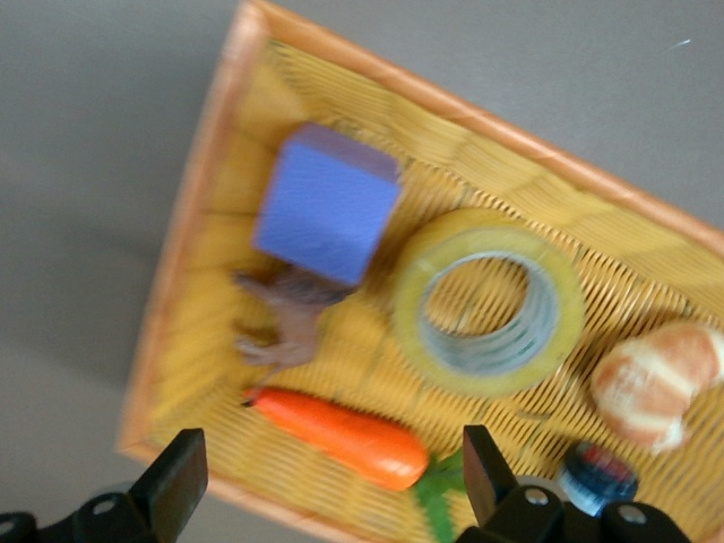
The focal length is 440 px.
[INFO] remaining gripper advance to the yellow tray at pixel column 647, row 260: 4.0 in.
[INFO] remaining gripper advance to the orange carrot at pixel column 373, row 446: 5.5 in.
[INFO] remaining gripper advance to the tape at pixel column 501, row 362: 4.3 in.
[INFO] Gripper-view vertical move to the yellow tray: Up.
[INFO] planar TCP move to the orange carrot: Right: 0.7 in, then down: 3.2 in.
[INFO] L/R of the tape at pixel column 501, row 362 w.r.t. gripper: Right.
